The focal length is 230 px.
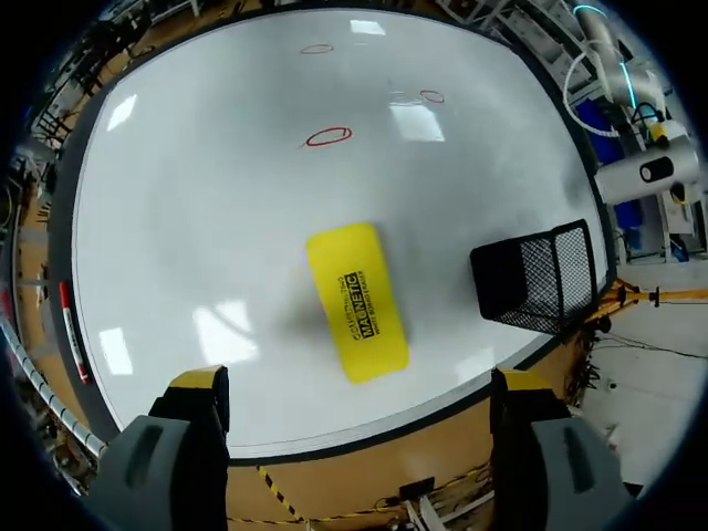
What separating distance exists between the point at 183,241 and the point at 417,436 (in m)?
0.31

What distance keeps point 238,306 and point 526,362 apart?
0.32m

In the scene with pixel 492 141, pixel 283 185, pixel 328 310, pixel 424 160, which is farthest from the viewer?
pixel 492 141

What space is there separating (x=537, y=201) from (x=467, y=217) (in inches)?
5.36

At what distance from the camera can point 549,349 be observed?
23.0 centimetres

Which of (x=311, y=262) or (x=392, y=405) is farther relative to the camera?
(x=392, y=405)

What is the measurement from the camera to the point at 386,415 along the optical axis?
184mm

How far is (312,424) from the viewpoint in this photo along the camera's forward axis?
0.17 meters

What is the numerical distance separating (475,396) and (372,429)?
116 mm

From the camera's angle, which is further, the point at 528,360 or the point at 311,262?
the point at 528,360

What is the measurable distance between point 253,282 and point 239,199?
70mm

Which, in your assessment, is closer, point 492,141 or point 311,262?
point 311,262

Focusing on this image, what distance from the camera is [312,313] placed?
0.580 ft

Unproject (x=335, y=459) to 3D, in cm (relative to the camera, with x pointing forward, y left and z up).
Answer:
(18.6, 2.5, -19.9)

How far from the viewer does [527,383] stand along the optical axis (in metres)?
0.07

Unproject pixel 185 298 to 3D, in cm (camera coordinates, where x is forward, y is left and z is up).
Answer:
(15.6, 14.8, -2.3)

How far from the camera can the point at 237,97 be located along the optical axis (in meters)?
0.17

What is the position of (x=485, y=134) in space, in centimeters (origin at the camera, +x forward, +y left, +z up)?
(22.0, -15.4, 16.8)

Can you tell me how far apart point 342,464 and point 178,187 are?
1.067ft

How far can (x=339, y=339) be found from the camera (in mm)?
154

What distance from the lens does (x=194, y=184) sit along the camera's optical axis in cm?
16.0

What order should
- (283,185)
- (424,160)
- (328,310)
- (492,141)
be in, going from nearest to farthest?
(328,310), (283,185), (424,160), (492,141)

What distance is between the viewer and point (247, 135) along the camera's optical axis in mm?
171
